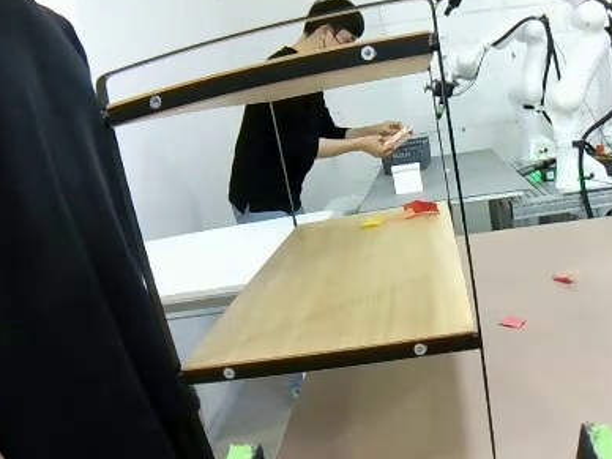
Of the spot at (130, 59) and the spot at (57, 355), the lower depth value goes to the spot at (57, 355).
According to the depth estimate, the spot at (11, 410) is 467 millimetres from the camera.
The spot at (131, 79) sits 2160 millimetres from the camera.
